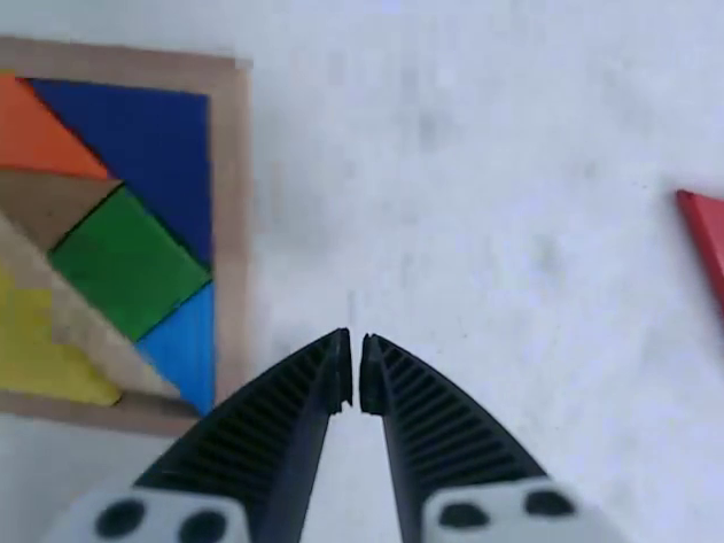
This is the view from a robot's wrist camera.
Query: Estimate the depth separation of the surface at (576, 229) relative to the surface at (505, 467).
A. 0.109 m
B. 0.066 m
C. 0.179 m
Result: B.
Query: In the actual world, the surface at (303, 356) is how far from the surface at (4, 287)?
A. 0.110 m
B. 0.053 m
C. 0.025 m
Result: A.
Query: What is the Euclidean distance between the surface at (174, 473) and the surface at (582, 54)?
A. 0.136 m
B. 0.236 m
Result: A.
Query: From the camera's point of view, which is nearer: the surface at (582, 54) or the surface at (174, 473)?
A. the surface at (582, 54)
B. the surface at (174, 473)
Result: B.
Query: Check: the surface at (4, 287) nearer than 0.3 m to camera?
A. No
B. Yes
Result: B.
